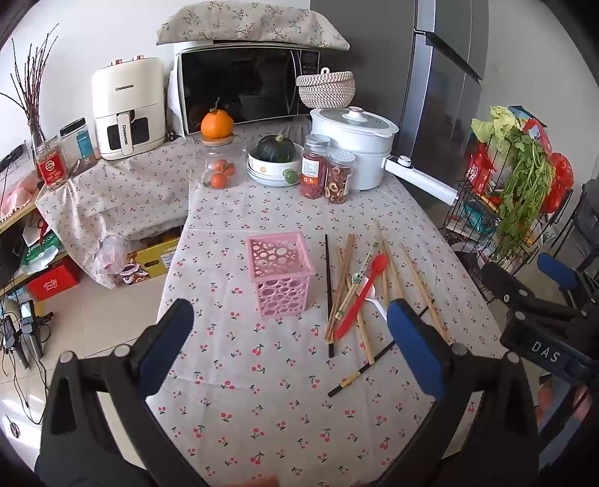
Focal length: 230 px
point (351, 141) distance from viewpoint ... 18.7 inches.
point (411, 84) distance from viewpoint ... 21.1 inches.
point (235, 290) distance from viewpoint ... 13.9 inches.
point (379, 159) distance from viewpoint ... 20.0 inches.
